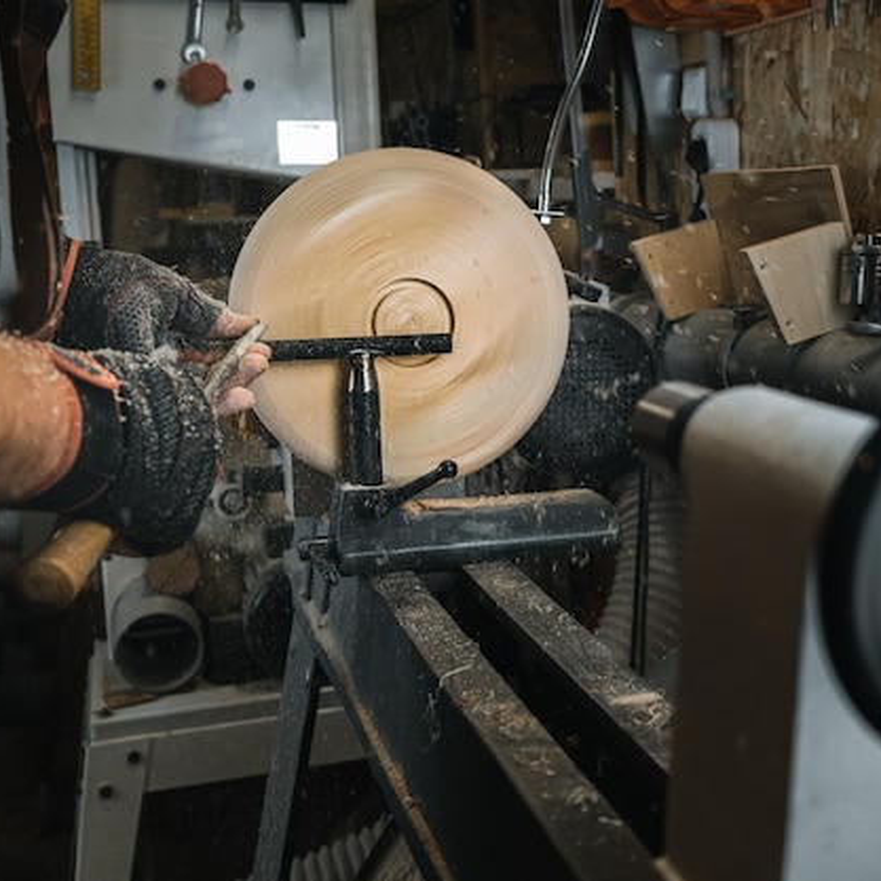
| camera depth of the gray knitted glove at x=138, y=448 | 5.5 ft |
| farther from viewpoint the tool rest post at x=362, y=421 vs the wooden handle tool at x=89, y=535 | The tool rest post |
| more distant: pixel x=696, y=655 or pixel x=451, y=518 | Pixel x=451, y=518 |
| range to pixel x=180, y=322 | 7.0 ft |
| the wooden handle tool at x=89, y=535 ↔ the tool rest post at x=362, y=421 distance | 1.6 ft |
